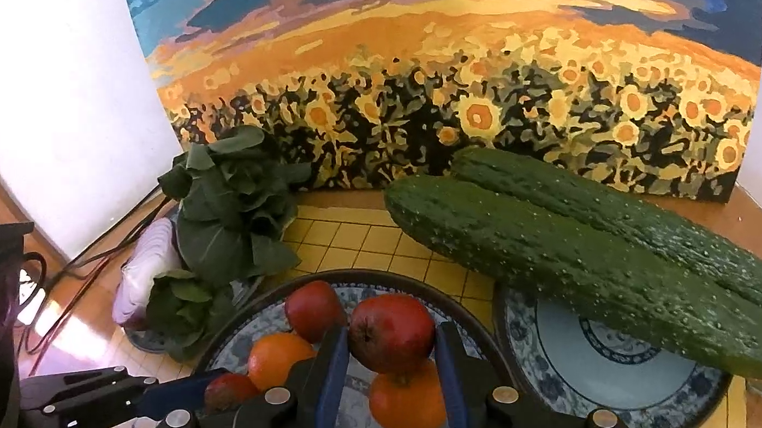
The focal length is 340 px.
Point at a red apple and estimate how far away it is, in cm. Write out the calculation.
Pixel: (391, 336)
Opposite edges: (349, 331), (434, 335)
Apparent span = √((434 - 349)² + (335 - 331)²) = 85 px
Real span ≈ 3.0 cm
Distance = focal length × real span / apparent span = 340 × 3.0 / 85 = 12.0 cm
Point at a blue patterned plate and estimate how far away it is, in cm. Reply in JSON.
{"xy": [579, 365], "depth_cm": 13.5}
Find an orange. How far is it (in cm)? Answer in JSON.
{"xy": [276, 353], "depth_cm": 14.2}
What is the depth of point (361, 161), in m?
0.242
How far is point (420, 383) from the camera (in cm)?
12.3
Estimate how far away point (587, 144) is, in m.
0.186
